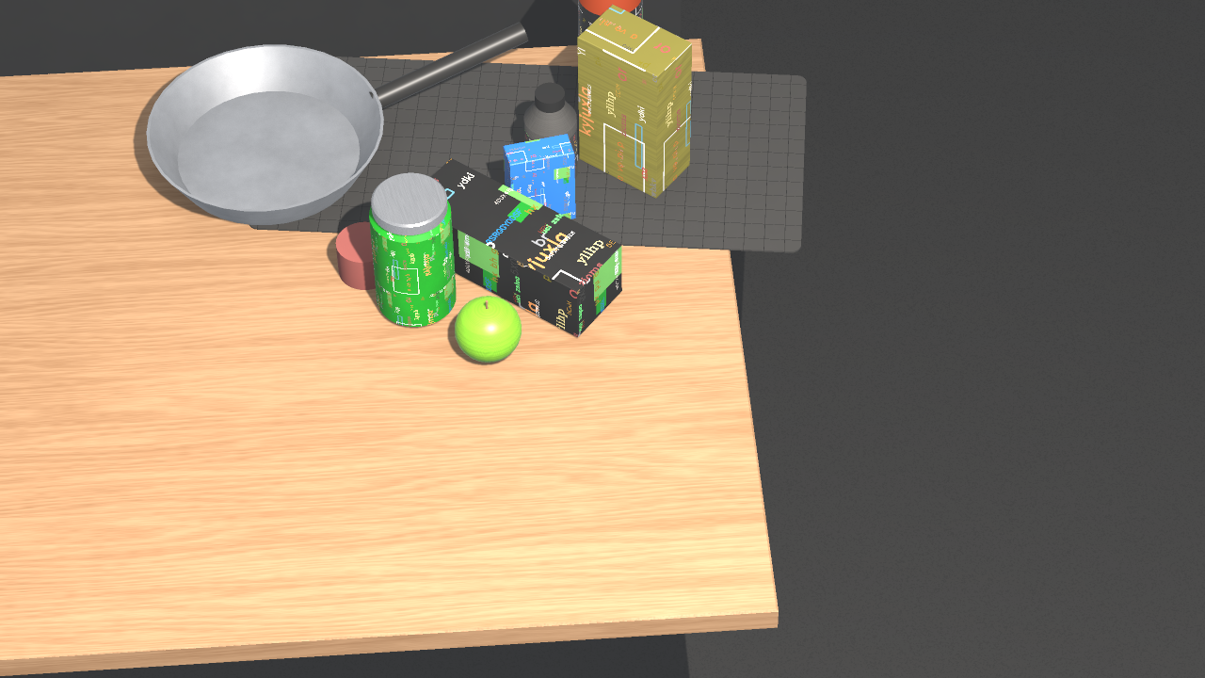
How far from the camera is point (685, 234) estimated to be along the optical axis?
313.0cm

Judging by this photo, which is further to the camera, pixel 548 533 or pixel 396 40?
pixel 396 40

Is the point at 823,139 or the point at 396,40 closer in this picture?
the point at 396,40

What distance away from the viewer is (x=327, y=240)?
123.28 inches

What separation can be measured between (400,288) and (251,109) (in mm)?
349

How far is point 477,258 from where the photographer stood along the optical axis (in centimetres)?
305.6

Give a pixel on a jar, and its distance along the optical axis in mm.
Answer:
(412, 250), 2965 mm

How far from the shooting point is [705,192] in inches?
124.77

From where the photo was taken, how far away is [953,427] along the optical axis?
401.8cm

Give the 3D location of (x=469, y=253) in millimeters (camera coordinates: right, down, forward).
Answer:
(-130, -83, 3060)

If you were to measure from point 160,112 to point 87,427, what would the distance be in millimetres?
388

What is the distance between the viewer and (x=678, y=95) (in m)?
3.096

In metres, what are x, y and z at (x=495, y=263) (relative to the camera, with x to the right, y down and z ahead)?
(-0.104, -0.074, 3.043)

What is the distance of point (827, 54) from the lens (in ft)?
14.695

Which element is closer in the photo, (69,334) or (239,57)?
(69,334)

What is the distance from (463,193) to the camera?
10.094ft

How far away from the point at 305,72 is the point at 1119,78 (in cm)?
158.2

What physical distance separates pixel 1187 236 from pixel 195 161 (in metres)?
1.593
